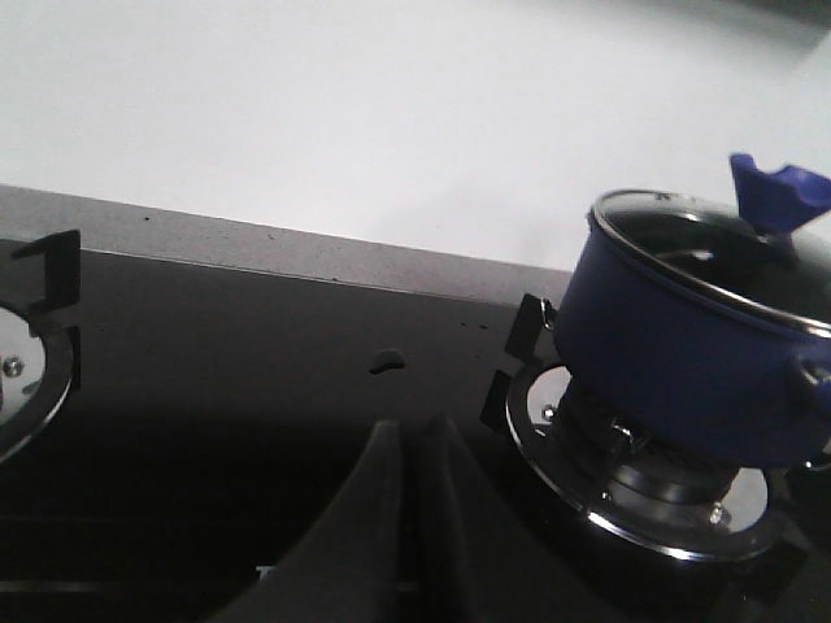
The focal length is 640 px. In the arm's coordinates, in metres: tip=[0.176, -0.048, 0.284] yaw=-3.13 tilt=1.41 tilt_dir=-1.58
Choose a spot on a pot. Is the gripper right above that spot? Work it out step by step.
Pot: pixel (694, 323)
Where the gripper would land: below the picture
Offset right in the picture ≈ 0.138 m
Offset up in the picture ≈ 0.156 m
Picture right, in the arm's axes = (cos(yaw), sin(yaw)) = (cos(-3.13), sin(-3.13)) = (-1.000, -0.012)
Picture up, in the arm's axes = (-sin(yaw), cos(yaw)) = (0.012, -1.000)
Move = offset right × picture right + offset up × picture up = 0.138 × (-1.000, -0.012) + 0.156 × (0.012, -1.000) = (-0.136, -0.158) m
Goal = tip + move = (0.176, -0.048) + (-0.136, -0.158) = (0.040, -0.206) m
Distance to move = √((-0.136)² + (-0.158)²) = 0.208 m
Lined up (within 0.02 m)? 0.208 ≥ 0.02, so no
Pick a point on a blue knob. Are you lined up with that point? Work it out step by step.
Blue knob: pixel (781, 200)
Where the gripper would land: below the picture
Offset right in the picture ≈ 0.177 m
Offset up in the picture ≈ 0.201 m
Picture right, in the arm's axes = (cos(yaw), sin(yaw)) = (cos(-3.13), sin(-3.13)) = (-1.000, -0.012)
Picture up, in the arm's axes = (-sin(yaw), cos(yaw)) = (0.012, -1.000)
Move = offset right × picture right + offset up × picture up = 0.177 × (-1.000, -0.012) + 0.201 × (0.012, -1.000) = (-0.175, -0.203) m
Goal = tip + move = (0.176, -0.048) + (-0.175, -0.203) = (0.001, -0.251) m
Distance to move = √((-0.175)² + (-0.203)²) = 0.268 m
Lined up (within 0.02 m)? 0.268 ≥ 0.02, so no
